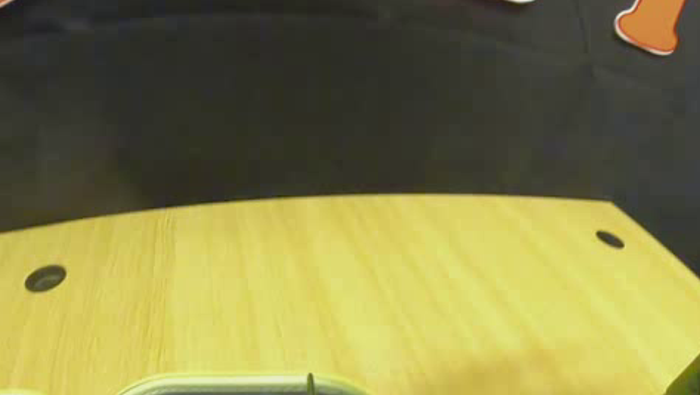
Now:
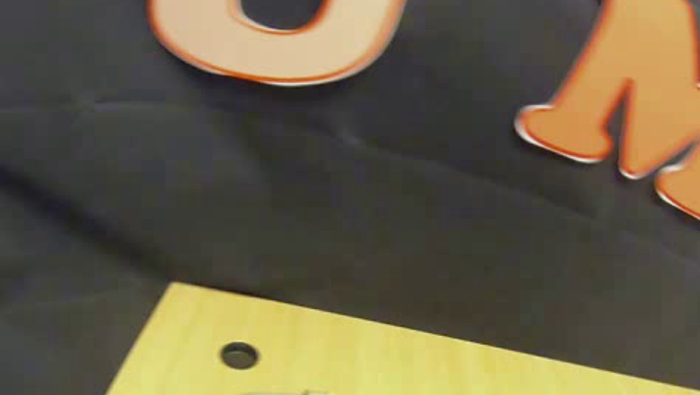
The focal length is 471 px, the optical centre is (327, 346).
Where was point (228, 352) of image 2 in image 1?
[34, 280]
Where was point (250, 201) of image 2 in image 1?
[11, 125]
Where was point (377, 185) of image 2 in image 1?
[115, 55]
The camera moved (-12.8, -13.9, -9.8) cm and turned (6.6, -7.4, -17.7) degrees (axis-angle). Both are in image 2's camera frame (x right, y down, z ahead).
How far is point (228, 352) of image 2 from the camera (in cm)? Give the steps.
In image 1: (34, 280)
Lens distortion: too large to triangulate
Depth: about 68.6 cm
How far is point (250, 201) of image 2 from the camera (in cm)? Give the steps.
In image 1: (11, 125)
Lens distortion: too large to triangulate
Depth: about 62.5 cm
